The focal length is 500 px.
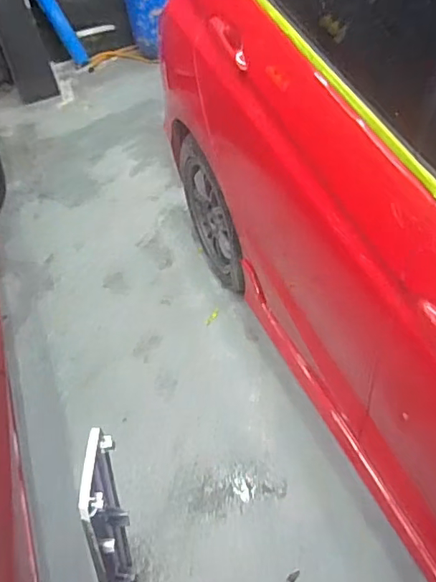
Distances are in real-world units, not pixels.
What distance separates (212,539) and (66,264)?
4.695 ft

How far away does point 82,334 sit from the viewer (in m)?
2.115

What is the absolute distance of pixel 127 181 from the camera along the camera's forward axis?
2865mm

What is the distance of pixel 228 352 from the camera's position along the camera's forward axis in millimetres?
1915

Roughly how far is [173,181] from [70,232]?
0.619 metres

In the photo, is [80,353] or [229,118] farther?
[80,353]

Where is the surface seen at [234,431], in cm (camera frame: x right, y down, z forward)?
(5.8, 48.0, 165.2)

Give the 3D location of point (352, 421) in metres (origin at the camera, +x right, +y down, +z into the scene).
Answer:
(0.359, 0.349, 1.279)

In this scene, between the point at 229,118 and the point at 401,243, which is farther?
the point at 229,118

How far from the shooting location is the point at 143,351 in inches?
79.07

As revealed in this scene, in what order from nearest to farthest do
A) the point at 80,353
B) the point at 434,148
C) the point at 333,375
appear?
the point at 434,148 → the point at 333,375 → the point at 80,353

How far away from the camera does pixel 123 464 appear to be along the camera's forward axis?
1600 mm

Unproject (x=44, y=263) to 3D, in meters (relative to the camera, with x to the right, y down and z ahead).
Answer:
(-0.790, -0.119, 2.354)

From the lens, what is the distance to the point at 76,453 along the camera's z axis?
1681 millimetres

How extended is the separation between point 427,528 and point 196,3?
1.550 meters

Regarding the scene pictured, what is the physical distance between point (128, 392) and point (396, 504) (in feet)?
3.434

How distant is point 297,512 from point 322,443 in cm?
23.5

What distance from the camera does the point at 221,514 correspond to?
4.767ft

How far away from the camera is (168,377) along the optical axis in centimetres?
188.9

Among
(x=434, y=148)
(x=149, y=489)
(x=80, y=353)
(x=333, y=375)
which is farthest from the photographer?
(x=80, y=353)

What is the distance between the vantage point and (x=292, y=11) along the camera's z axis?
1.129m

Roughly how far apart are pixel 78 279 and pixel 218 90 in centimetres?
118.3

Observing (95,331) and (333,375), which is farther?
(95,331)
